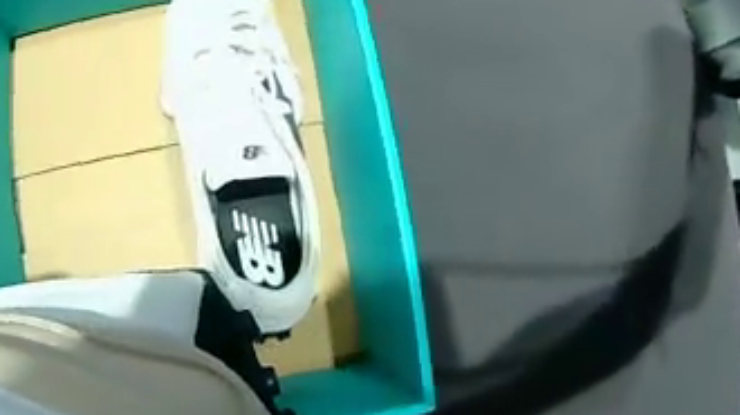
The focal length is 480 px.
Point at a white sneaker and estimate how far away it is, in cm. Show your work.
Pixel: (229, 77)
Endpoints: (187, 168), (298, 141)
Span in pixels = √((298 − 187)² + (168 − 141)²) = 114 px
Real span ≈ 7.3 cm
Depth = focal length × real span ÷ span in pixels = 480 × 7.3 ÷ 114 = 30.7 cm
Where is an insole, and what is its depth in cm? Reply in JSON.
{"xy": [254, 216], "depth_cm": 34.7}
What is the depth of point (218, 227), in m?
0.332
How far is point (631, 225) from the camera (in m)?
0.463
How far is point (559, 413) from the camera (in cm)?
44.8
